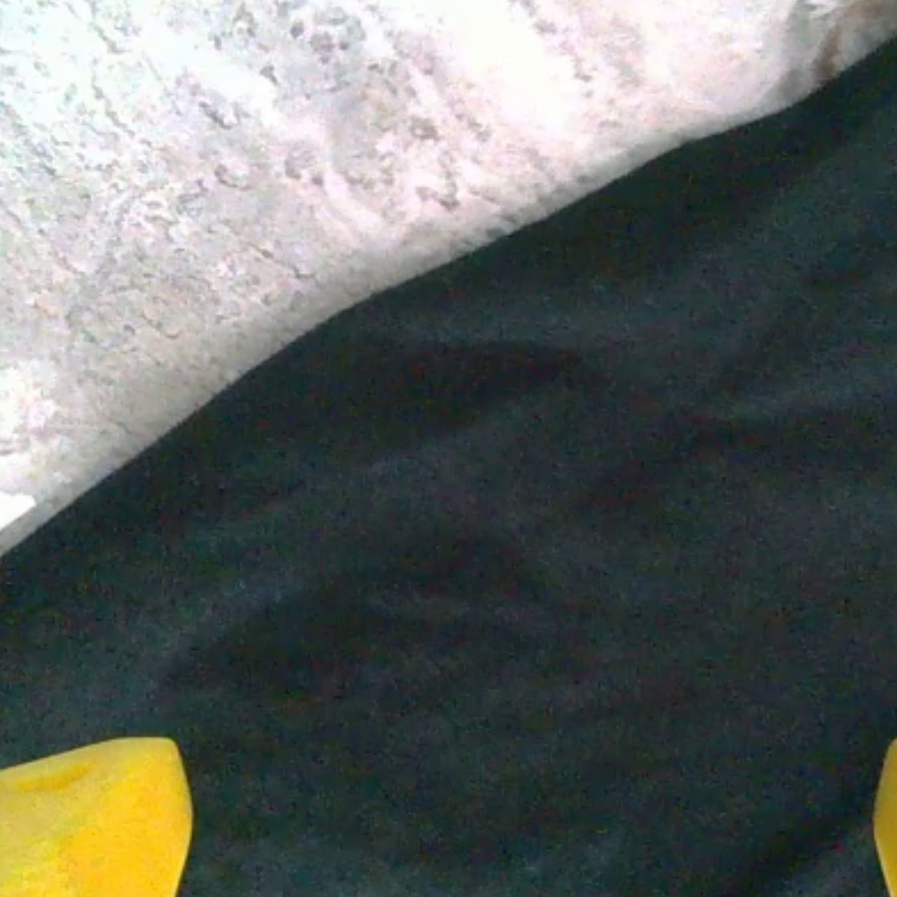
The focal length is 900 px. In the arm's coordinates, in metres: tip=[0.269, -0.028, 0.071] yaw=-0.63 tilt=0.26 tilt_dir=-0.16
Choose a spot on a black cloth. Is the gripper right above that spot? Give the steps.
Black cloth: at (535, 612)
Where the gripper would land: (451, 565)
Gap right in the picture ≈ 0.014 m
Gap up in the picture ≈ -0.011 m
Picture right, in the arm's axes = (cos(yaw), sin(yaw)) = (cos(-0.63), sin(-0.63)) = (0.808, -0.589)
Picture up, in the arm's axes = (-sin(yaw), cos(yaw)) = (0.589, 0.808)
Move = gap right × picture right + gap up × picture up = 0.014 × (0.808, -0.589) + (-0.011) × (0.589, 0.808) = (0.005, -0.017) m
Target = tip + move = (0.269, -0.028) + (0.005, -0.017) = (0.274, -0.045) m
Distance to move = √(0.005² + (-0.017)²) = 0.018 m
Lined up (within 0.02 m)? 0.018 < 0.02, so yes
